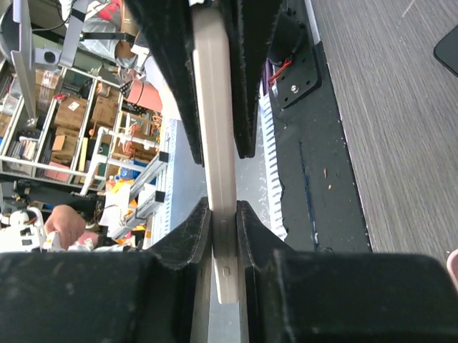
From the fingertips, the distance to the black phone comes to 237 millimeters.
